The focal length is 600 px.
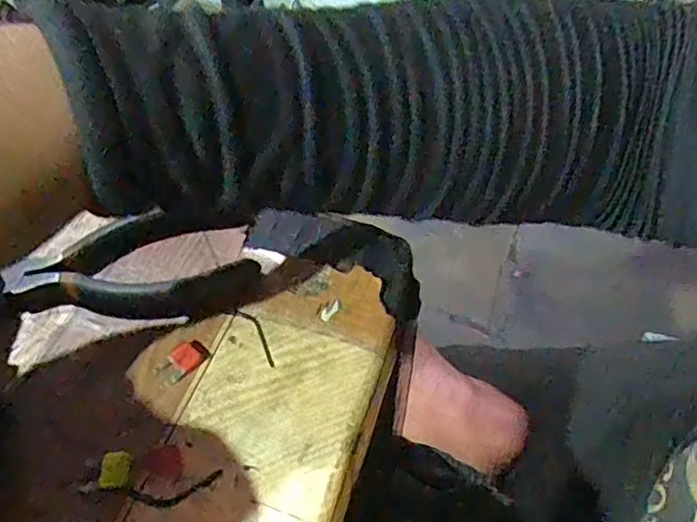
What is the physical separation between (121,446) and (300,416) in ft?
0.203

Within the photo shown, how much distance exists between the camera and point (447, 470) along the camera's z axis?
449mm

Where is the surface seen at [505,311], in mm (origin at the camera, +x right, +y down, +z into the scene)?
(154, 50, 589)

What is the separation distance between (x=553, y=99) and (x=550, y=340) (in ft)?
1.400

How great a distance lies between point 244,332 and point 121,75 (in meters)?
1.787

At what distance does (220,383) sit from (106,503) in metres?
0.054

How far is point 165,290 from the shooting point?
9.47 inches

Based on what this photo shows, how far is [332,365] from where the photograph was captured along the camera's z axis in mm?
228

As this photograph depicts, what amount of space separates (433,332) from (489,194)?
0.412 meters

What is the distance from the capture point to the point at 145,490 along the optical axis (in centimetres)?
19.7

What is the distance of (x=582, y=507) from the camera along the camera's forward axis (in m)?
0.425

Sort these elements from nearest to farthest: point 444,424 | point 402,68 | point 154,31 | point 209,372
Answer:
point 402,68, point 209,372, point 444,424, point 154,31

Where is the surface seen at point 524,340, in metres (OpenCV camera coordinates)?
(0.177, 0.080, 0.602)

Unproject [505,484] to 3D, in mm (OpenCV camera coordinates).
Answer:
(118, 168, 451)

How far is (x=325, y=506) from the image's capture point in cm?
20.1

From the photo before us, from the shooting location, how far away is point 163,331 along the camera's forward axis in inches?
9.31

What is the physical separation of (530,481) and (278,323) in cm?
30.1

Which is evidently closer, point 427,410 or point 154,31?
point 427,410

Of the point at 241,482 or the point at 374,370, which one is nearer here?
the point at 241,482

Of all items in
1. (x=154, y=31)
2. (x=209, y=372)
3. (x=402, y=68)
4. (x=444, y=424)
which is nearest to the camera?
(x=402, y=68)

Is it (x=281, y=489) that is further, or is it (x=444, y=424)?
(x=444, y=424)

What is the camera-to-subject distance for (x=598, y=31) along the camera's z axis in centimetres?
20.9

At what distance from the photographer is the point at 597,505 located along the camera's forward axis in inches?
16.61
